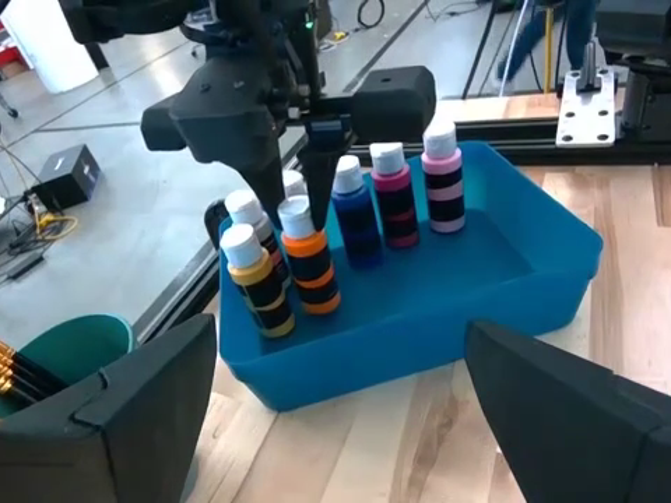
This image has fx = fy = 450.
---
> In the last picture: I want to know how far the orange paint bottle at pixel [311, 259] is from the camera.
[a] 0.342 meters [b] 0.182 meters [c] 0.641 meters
[a]
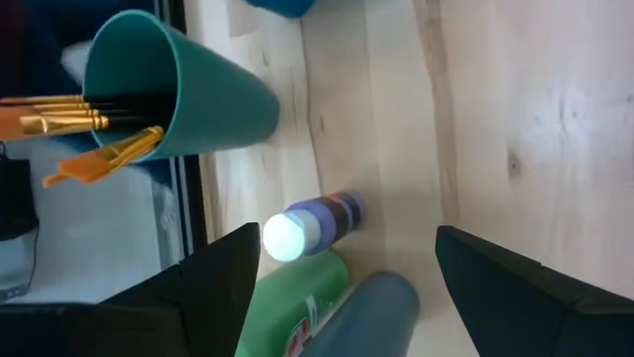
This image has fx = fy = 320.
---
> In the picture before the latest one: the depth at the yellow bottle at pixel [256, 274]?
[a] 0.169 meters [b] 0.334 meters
[b]
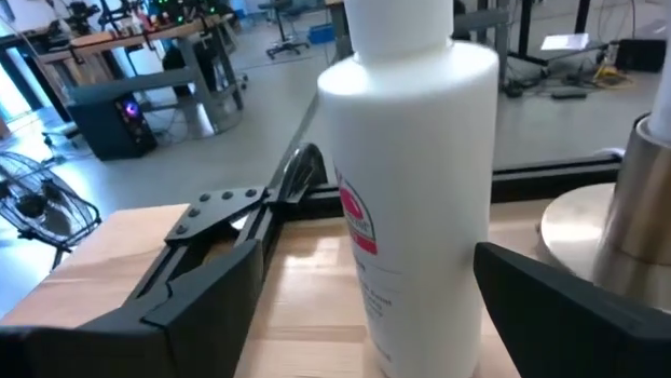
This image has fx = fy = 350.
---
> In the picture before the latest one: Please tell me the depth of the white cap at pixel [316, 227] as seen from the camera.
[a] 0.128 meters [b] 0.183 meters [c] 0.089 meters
[b]
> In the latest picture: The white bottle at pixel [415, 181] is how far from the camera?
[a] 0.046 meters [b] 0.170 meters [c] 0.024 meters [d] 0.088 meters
[d]
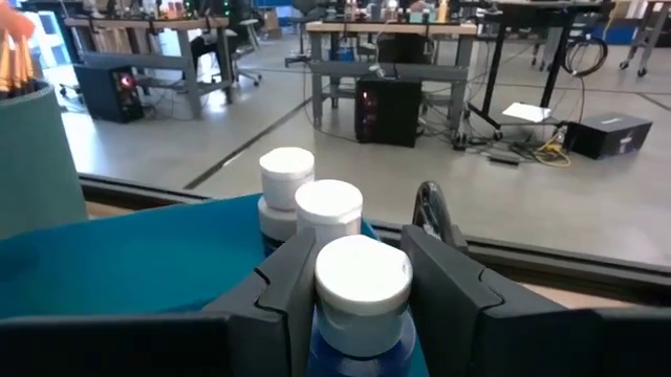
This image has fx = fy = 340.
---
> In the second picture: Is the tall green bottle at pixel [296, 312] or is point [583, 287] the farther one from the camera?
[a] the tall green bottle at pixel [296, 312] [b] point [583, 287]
[a]
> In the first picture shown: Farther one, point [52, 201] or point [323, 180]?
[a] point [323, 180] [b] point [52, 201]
[b]
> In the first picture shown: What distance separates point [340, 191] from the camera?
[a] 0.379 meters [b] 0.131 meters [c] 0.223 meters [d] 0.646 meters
[a]
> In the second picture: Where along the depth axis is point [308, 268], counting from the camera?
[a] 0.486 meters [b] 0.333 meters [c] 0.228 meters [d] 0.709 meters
[c]
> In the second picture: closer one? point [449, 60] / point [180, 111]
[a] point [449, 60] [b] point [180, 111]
[b]
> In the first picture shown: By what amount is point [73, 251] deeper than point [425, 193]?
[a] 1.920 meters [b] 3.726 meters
[a]
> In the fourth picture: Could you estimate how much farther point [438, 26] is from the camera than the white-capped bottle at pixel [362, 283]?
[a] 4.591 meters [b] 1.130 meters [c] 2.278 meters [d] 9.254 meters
[c]
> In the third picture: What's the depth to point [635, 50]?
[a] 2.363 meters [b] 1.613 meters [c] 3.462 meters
[a]
